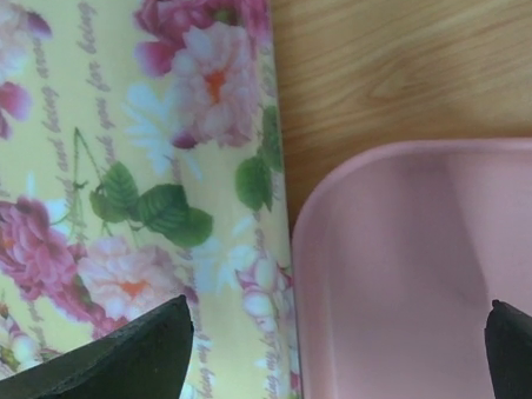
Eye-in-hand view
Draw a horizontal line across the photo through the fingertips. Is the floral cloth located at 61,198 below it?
No.
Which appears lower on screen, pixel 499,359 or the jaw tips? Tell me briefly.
Pixel 499,359 is lower in the photo.
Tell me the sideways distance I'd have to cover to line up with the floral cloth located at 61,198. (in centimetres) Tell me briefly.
Around 8.5 centimeters to the left.
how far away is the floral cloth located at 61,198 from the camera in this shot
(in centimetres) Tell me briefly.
Roughly 15.5 centimeters from the viewpoint.
